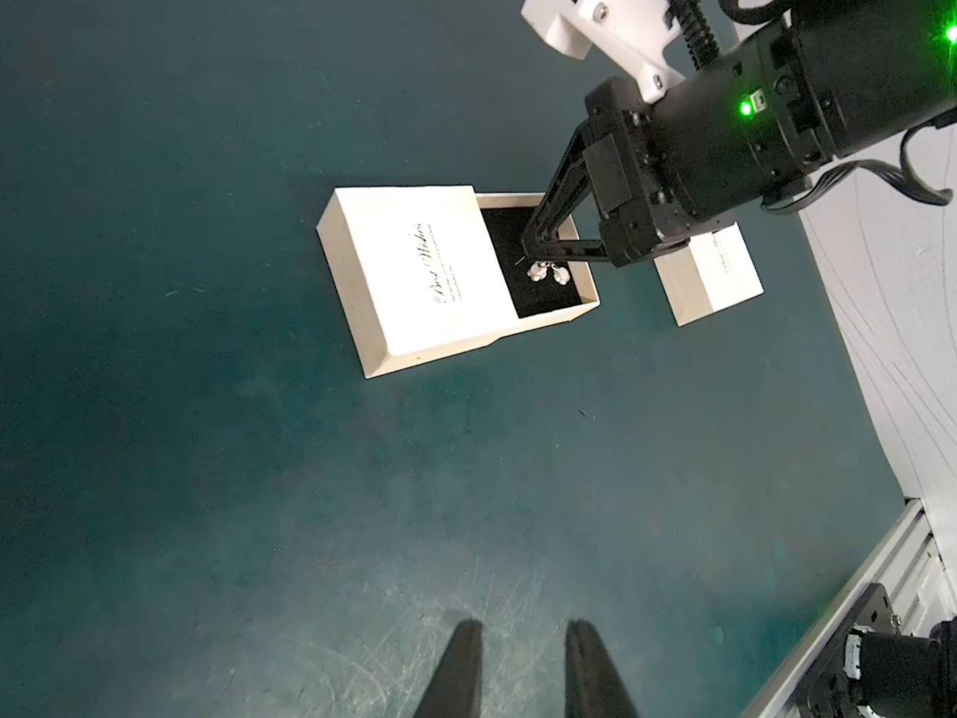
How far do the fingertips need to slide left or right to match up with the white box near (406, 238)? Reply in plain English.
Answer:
58 millimetres left, roughly.
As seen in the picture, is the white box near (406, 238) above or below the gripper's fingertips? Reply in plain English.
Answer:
The white box near (406, 238) appears above the gripper's fingertips in the picture.
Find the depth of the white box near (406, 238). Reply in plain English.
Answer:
I'd say 234 millimetres.
